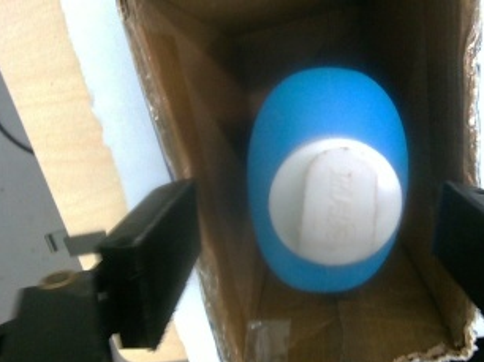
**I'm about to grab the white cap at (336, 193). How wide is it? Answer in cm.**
3.2 centimeters

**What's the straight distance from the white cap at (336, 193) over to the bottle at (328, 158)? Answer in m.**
0.008 meters

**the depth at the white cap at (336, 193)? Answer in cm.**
7.9 centimeters

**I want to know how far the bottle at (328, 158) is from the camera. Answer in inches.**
3.1 inches

